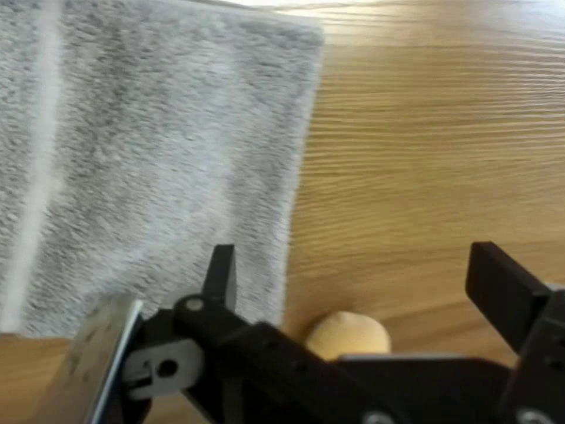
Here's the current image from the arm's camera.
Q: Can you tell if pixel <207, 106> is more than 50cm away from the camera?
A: Nope.
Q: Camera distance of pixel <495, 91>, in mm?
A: 285
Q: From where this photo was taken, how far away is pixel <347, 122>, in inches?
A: 10.2
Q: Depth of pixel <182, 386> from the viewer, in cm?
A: 11.4
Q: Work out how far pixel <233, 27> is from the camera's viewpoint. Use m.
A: 0.230
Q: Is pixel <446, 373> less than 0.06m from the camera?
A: Nope.
